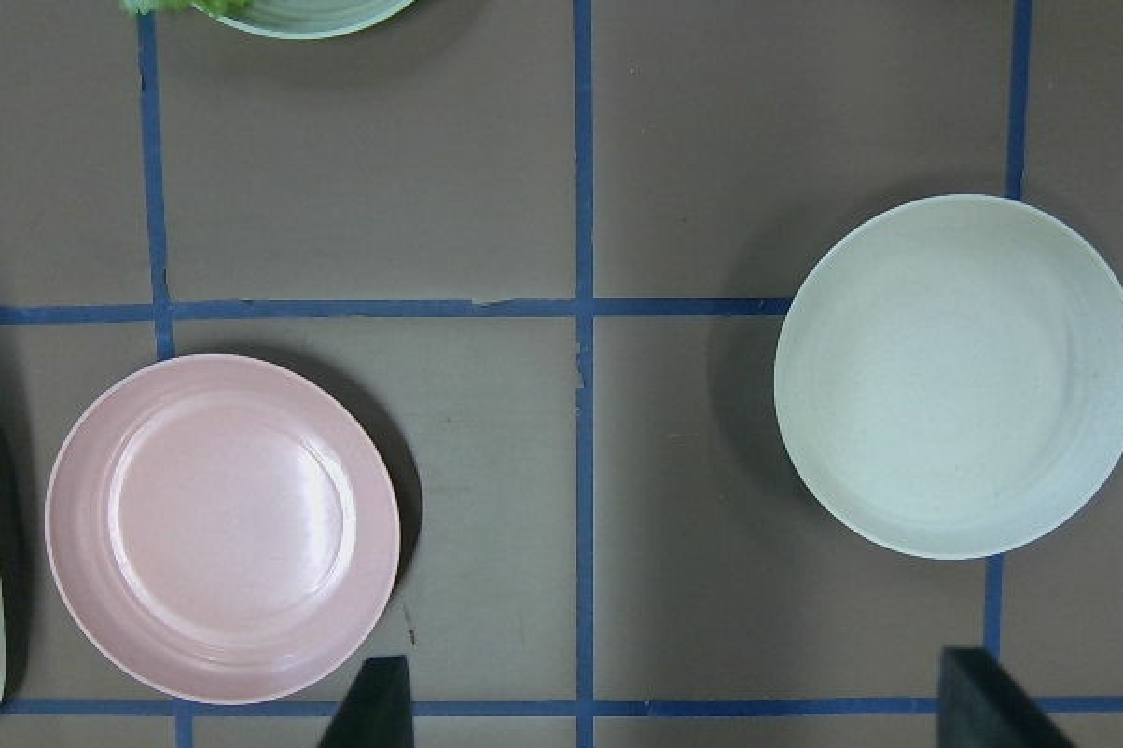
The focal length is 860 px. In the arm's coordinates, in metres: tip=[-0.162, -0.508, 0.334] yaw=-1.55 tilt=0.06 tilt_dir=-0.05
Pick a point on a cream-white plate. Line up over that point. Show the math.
Cream-white plate: at (959, 349)
Going straight down, the gripper lands at: (626, 430)
Offset right in the picture ≈ 0.192 m
Offset up in the picture ≈ 0.043 m
Picture right, in the arm's axes = (cos(yaw), sin(yaw)) = (cos(-1.55), sin(-1.55)) = (0.021, -1.000)
Picture up, in the arm's axes = (-sin(yaw), cos(yaw)) = (1.000, 0.021)
Move = offset right × picture right + offset up × picture up = 0.192 × (0.021, -1.000) + 0.043 × (1.000, 0.021) = (0.047, -0.191) m
New position = tip + move = (-0.162, -0.508) + (0.047, -0.191) = (-0.115, -0.699) m
Length of the move = √(0.047² + (-0.191)²) = 0.197 m
Lined up to begin with (within 0.02 m)? 0.197 ≥ 0.02, so no
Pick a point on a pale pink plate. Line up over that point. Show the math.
Pale pink plate: at (221, 508)
Going straight down, the gripper lands at: (626, 430)
Offset right in the picture ≈ -0.239 m
Offset up in the picture ≈ -0.040 m
Picture right, in the arm's axes = (cos(yaw), sin(yaw)) = (cos(-1.55), sin(-1.55)) = (0.021, -1.000)
Picture up, in the arm's axes = (-sin(yaw), cos(yaw)) = (1.000, 0.021)
Move = offset right × picture right + offset up × picture up = -0.239 × (0.021, -1.000) + (-0.040) × (1.000, 0.021) = (-0.045, 0.238) m
New position = tip + move = (-0.162, -0.508) + (-0.045, 0.238) = (-0.207, -0.270) m
Length of the move = √((-0.045)² + 0.238²) = 0.242 m
Lined up to begin with (within 0.02 m)? 0.242 ≥ 0.02, so no
